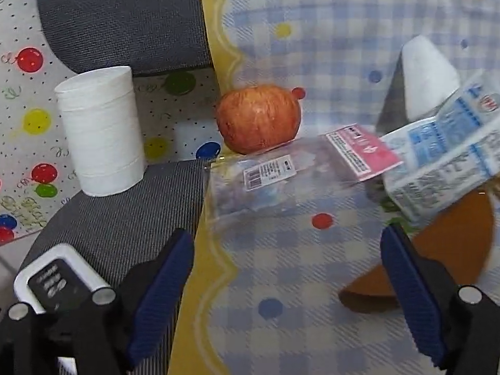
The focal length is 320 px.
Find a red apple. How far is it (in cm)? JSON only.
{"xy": [258, 118], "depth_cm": 28.8}
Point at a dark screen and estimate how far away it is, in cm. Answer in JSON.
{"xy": [53, 282], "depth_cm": 15.7}
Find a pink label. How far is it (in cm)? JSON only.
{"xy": [365, 152], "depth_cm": 23.7}
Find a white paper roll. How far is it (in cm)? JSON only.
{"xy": [100, 131], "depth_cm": 23.5}
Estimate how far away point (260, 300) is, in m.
0.181
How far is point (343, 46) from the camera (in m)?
0.305
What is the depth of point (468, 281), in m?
0.163
